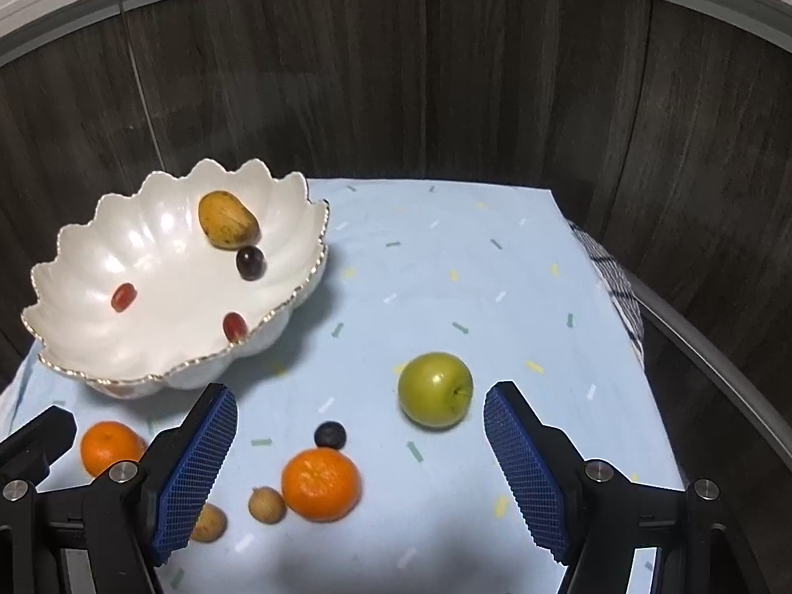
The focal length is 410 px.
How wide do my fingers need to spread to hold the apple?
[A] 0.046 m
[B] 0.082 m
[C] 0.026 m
[A]
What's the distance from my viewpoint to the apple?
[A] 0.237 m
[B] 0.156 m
[A]
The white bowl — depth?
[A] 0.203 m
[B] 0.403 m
[B]
